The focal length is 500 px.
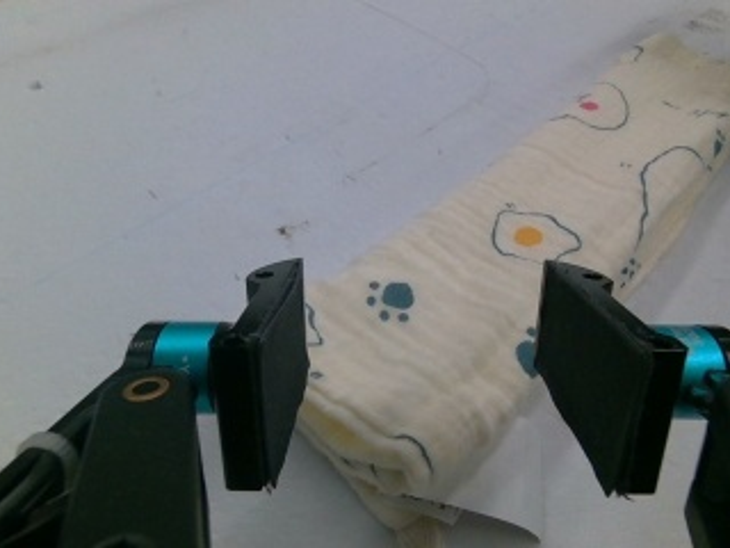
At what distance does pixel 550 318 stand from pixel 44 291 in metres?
0.165

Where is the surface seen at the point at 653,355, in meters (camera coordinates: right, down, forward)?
(0.041, 0.011, 0.068)

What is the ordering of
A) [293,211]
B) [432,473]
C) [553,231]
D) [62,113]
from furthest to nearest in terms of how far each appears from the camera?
[62,113]
[293,211]
[553,231]
[432,473]

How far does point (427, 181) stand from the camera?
225mm

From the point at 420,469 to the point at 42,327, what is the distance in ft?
0.430

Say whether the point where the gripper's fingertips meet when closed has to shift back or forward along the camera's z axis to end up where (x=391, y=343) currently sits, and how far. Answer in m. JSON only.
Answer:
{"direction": "forward", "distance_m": 0.026}

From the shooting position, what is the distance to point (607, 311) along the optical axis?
80 mm

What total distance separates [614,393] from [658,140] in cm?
18.5

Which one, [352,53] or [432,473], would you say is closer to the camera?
[432,473]

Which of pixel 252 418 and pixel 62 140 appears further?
pixel 62 140

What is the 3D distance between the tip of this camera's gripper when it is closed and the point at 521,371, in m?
0.044

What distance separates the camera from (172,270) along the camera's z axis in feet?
0.594

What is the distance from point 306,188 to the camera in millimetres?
214

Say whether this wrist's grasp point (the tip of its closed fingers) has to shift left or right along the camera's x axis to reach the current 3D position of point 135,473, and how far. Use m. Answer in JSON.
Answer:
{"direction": "left", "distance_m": 0.037}

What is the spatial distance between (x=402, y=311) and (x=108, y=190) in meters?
0.137

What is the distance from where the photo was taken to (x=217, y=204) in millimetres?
203

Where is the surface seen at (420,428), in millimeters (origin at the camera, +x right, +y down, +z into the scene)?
(13, 36, 116)

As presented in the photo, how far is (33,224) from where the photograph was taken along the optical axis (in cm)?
18.8

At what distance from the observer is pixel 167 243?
0.188 m

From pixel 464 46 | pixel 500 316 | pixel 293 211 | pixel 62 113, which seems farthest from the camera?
pixel 464 46

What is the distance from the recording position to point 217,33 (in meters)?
0.286

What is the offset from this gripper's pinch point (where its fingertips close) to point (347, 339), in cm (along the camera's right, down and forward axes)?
(-1.7, 1.2, 2.7)

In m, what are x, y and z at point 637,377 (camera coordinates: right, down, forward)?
(0.039, 0.015, 0.070)

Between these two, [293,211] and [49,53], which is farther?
[49,53]

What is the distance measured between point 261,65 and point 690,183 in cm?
21.8

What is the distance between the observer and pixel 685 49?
273mm

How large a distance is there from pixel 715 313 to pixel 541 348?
13.2cm
